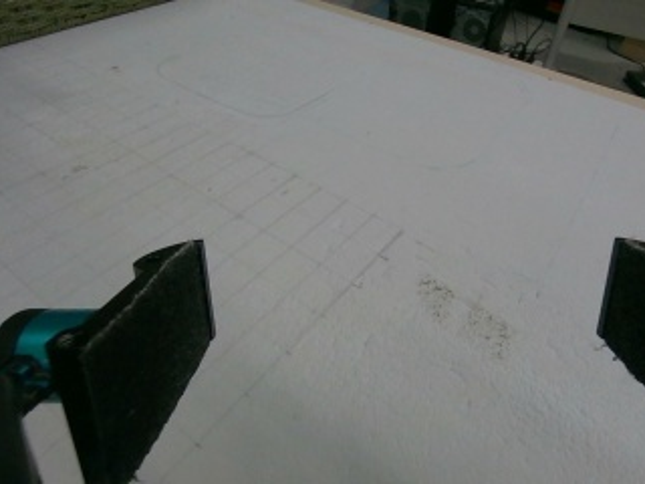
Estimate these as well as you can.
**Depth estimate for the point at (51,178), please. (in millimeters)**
~272 mm

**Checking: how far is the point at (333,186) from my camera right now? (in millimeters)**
~267 mm

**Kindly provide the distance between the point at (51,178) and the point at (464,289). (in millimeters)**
~245 mm

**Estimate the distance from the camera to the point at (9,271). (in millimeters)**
~220 mm

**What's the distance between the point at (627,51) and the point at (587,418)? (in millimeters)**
~2555 mm

